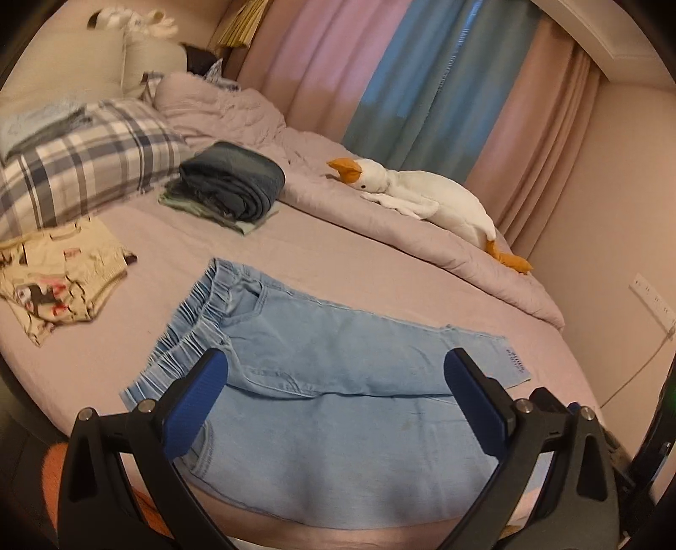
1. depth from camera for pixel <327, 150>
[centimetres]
105.7 centimetres
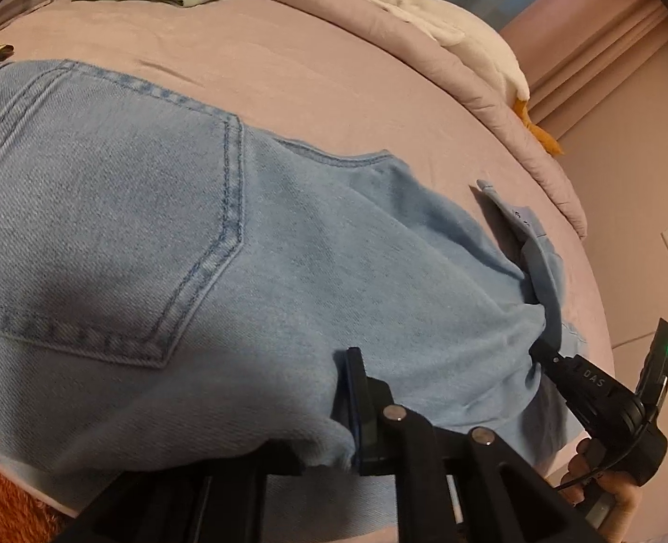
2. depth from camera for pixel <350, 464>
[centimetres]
6.7 centimetres
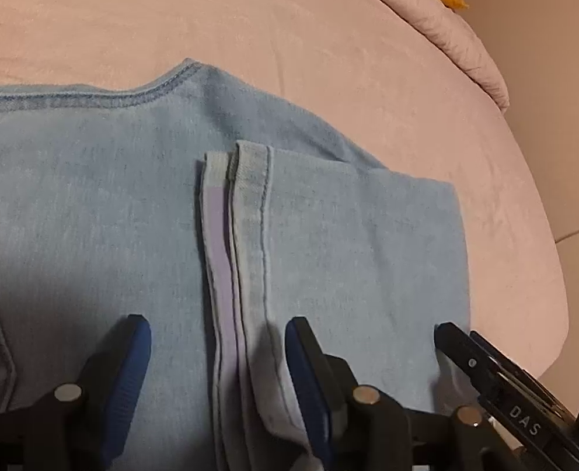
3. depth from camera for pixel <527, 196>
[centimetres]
63.3 centimetres
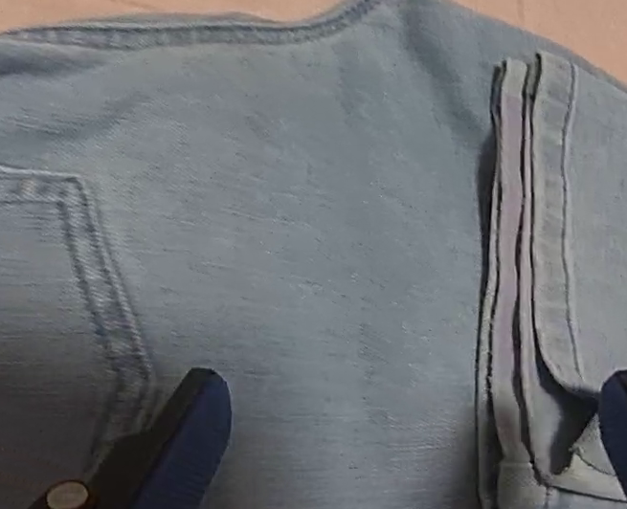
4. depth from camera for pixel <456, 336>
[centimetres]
15.7 centimetres
